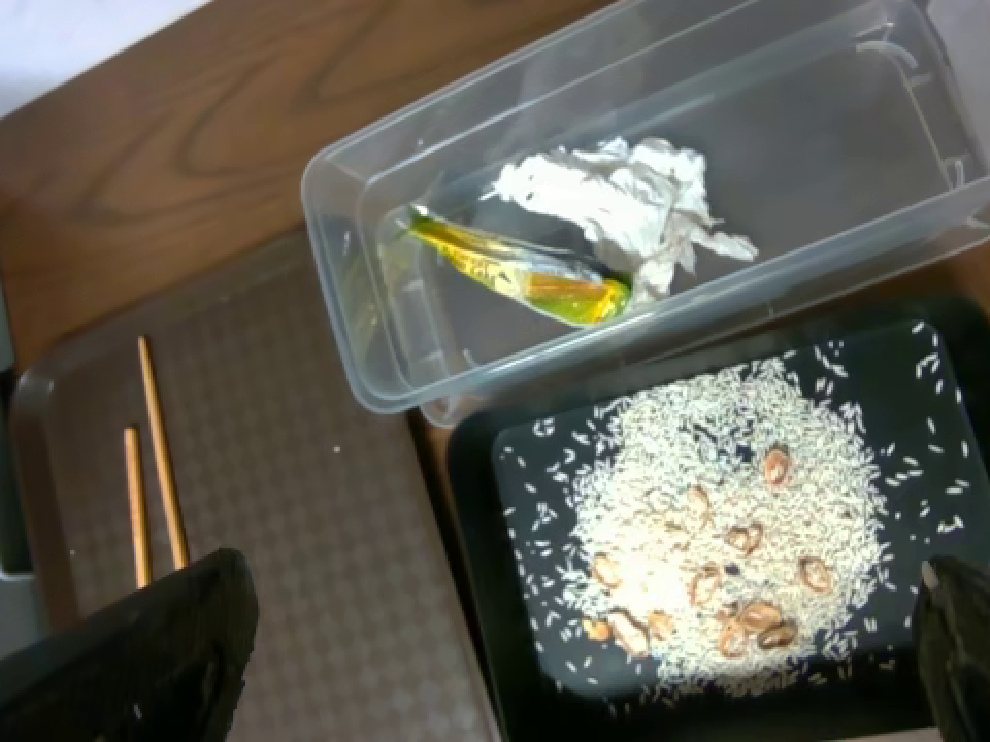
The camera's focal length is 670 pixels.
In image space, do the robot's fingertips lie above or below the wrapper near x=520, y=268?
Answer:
Below.
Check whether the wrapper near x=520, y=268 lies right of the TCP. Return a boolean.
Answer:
False
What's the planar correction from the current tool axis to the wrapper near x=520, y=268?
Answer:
Left: 32 mm, down: 31 mm.
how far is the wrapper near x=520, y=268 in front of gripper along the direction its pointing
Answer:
~283 mm.
